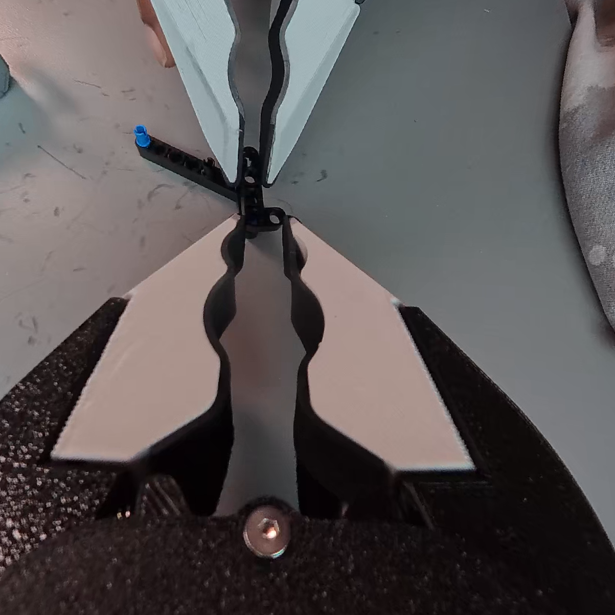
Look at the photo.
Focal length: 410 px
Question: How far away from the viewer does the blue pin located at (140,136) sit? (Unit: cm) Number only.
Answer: 16.0

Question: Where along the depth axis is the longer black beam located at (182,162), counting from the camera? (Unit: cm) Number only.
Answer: 16.4

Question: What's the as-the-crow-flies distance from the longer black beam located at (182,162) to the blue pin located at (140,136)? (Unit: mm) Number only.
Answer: 20

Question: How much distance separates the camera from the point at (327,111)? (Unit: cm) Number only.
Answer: 18.9

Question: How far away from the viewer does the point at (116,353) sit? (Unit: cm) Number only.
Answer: 8.0

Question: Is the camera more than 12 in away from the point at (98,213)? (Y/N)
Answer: N

